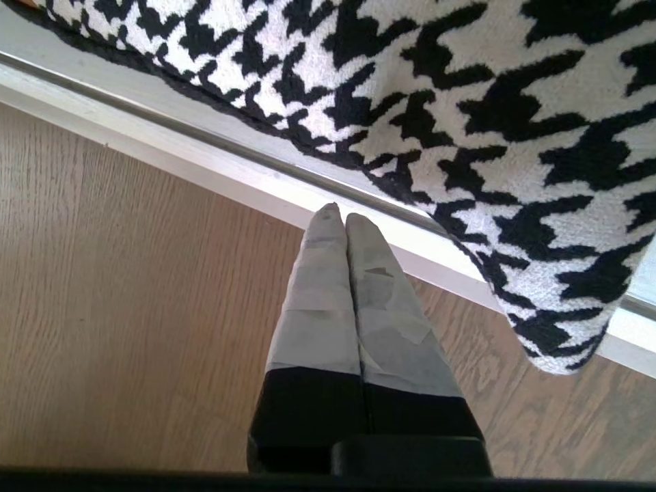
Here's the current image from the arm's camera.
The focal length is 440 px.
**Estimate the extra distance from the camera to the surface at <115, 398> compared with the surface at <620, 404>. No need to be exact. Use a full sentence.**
The surface at <115, 398> is farther from the camera than the surface at <620, 404> by 12 cm.

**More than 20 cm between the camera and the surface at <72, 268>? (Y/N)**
Y

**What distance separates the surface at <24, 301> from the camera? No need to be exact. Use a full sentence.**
Measured from the camera, the surface at <24, 301> is 44 cm away.

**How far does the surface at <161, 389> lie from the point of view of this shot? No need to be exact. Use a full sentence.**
From where the picture was taken, the surface at <161, 389> is about 42 cm away.

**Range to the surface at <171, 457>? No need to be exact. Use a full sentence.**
The camera depth at the surface at <171, 457> is 44 cm.

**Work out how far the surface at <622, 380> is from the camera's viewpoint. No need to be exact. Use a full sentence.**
The image puts the surface at <622, 380> at a depth of 32 cm.

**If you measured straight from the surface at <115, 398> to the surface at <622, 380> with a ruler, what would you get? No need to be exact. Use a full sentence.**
The real-world distance between the surface at <115, 398> and the surface at <622, 380> is approximately 45 cm.

